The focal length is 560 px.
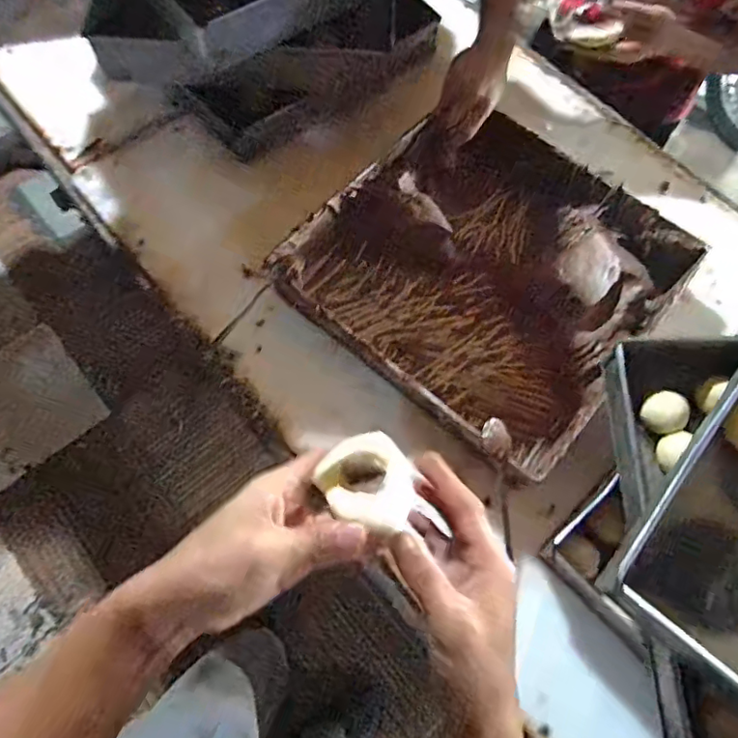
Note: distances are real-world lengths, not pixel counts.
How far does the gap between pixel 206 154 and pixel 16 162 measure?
1533 millimetres

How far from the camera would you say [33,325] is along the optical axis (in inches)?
68.52

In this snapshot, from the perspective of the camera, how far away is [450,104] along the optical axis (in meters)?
0.74

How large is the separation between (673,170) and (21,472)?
173.5cm

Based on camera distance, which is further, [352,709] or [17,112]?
[352,709]

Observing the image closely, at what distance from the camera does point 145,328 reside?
171.1 centimetres

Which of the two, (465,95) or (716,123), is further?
(716,123)

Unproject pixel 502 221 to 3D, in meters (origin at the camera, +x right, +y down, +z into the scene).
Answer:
(0.192, -0.211, 0.799)

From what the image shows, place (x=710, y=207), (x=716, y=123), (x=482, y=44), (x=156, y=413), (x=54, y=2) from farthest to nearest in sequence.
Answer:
(x=716, y=123)
(x=156, y=413)
(x=54, y=2)
(x=710, y=207)
(x=482, y=44)

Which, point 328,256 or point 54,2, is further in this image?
point 54,2

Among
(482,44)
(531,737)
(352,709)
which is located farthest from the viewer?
(352,709)

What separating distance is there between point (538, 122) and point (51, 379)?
153.5 centimetres

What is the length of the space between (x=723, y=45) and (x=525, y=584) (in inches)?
33.13

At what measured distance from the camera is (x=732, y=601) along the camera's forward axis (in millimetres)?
500

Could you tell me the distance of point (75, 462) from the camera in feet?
5.27

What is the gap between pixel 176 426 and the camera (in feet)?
5.39

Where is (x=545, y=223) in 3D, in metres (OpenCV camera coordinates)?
(0.249, -0.205, 0.788)

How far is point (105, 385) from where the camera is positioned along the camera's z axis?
1.68 metres

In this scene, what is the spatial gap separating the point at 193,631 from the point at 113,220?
619 millimetres

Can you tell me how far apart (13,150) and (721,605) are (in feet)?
7.68

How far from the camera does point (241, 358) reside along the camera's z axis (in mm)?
707

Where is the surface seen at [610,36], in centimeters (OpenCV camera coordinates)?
(32.1, -44.1, 74.0)

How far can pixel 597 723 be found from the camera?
1.915ft
